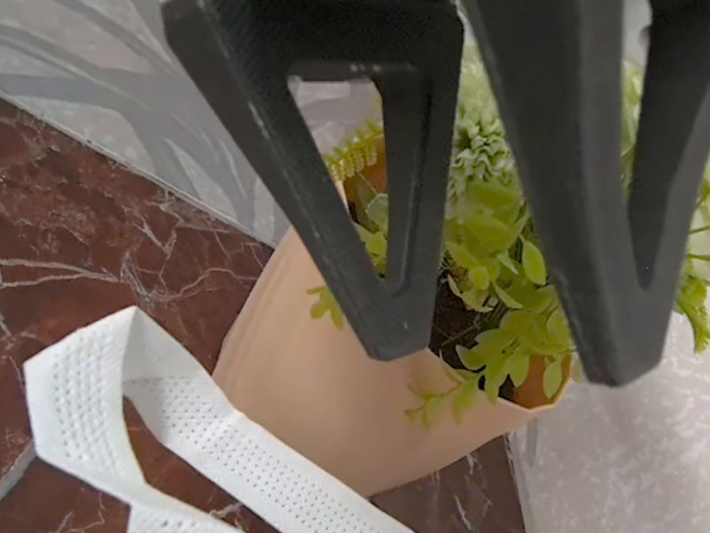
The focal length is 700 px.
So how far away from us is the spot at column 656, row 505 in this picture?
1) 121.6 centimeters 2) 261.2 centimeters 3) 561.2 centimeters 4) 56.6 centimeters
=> 4
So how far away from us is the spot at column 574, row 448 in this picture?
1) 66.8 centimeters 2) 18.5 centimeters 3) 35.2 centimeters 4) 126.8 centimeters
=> 1
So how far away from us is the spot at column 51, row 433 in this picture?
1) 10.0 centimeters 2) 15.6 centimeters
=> 2
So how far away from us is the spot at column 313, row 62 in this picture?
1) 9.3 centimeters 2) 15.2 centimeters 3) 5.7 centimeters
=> 2
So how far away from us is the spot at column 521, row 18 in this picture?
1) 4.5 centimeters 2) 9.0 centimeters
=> 2
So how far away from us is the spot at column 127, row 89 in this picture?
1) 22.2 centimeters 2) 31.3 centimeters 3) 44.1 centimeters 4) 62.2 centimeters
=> 4
